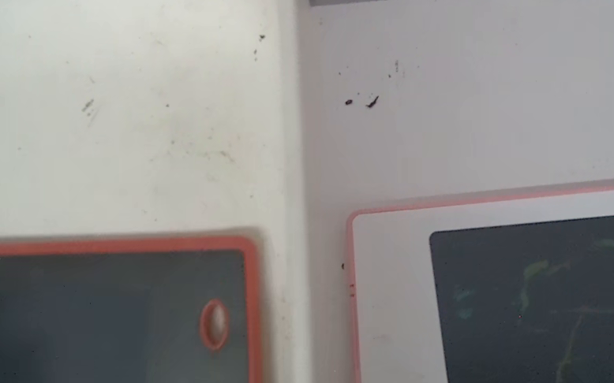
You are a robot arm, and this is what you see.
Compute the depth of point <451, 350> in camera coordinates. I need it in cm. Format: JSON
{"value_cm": 17.8}
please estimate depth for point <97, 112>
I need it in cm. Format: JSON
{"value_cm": 12.7}
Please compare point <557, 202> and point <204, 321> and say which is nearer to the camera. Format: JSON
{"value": "point <204, 321>"}
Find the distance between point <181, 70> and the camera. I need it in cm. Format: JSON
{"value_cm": 12.3}
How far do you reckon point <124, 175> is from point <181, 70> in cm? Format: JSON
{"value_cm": 2.8}
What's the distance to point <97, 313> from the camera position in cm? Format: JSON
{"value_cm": 11.9}
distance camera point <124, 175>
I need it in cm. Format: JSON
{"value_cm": 12.6}
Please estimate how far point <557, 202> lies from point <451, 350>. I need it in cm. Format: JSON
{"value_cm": 6.6}
